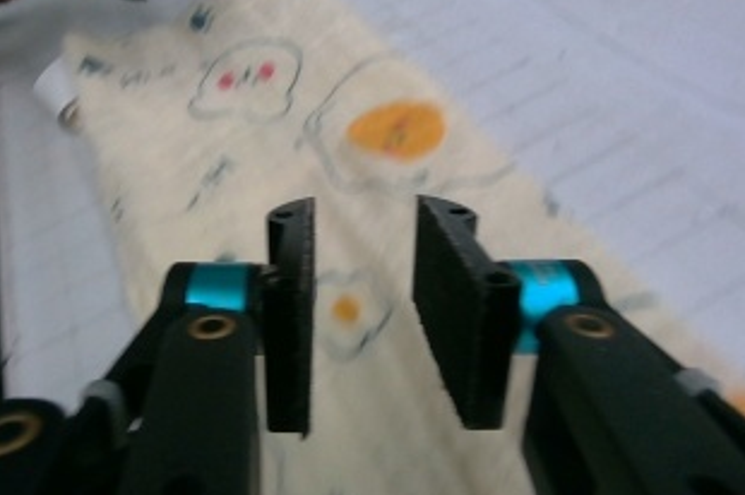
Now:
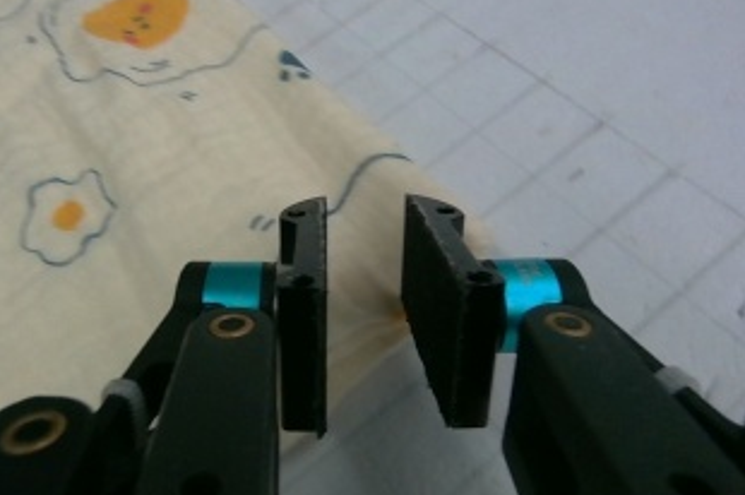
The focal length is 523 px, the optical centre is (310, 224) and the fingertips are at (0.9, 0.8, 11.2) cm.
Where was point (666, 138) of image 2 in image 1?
out of view
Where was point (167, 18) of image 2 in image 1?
[422, 136]
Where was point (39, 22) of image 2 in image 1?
[304, 127]
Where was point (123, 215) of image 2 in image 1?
[399, 316]
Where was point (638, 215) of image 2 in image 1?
out of view
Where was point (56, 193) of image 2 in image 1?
[334, 287]
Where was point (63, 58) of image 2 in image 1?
[330, 163]
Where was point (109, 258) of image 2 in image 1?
[388, 355]
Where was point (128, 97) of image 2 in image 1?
[397, 207]
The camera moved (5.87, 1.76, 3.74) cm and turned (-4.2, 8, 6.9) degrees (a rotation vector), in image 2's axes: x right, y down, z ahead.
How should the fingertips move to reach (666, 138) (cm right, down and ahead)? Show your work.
Same point in image 1: out of view, so can't triangulate
Depth by eye ≈ 12.7 cm
Right of the camera = (x − centre x) × depth ÷ focal length = (666 − 310) × 12.7 ÷ 523 = 8.6 cm
Down from the camera = (y − centre y) × depth ÷ focal length = (138 − 224) × 12.7 ÷ 523 = -2.1 cm
Offset = (right, down, depth) − fingertips = (8.6, -2.1, 12.7) − (0.9, 0.8, 11.2) = (7.7, -2.9, 1.5) cm
Would closing now pinch that exact spot? no
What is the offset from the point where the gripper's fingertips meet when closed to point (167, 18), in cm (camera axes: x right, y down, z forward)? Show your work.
Same point in image 1: (422, 136)
Lens distortion: small
Without the rotation = (422, 136) rotated by (4.2, -8, -6.9) degrees = (335, 90)
Shift in x = 335 − 167 = 168 px
Pixels from centre = 335 − 310 = 25 px
Depth = (focal length × move right − pixels from centre × move ahead) ÷ shift = (523 × 5.87 − 25 × 3.74) ÷ 168 = (3070.01 − 93.5) ÷ 168 = 2976.51 ÷ 168 = 17.7 cm
Right of the camera = (x − centre x) × depth ÷ focal length = (167 − 310) × 17.7 ÷ 523 = -4.8 cm
Down from the camera = (y − centre y) × depth ÷ focal length = (18 − 224) × 17.7 ÷ 523 = -7.0 cm
Offset = (right, down, depth) − fingertips = (-4.8, -7.0, 17.7) − (0.9, 0.8, 11.2) = (-5.7, -7.8, 6.5) cm
Would closing now pinch that exact spot? no
